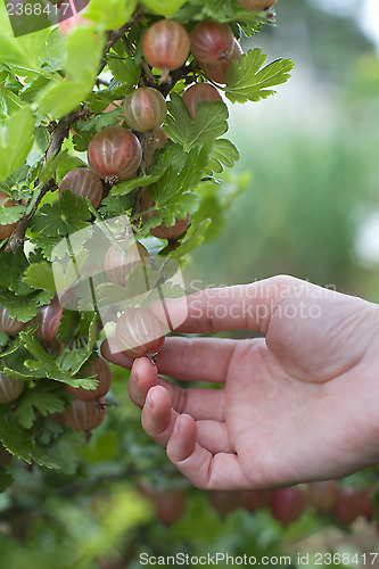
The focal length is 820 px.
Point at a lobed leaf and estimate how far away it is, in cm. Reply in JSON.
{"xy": [255, 76], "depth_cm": 33.5}
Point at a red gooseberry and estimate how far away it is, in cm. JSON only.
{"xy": [115, 154], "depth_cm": 32.2}
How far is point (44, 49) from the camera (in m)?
0.324
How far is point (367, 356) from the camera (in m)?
0.405
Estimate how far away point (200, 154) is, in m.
0.319
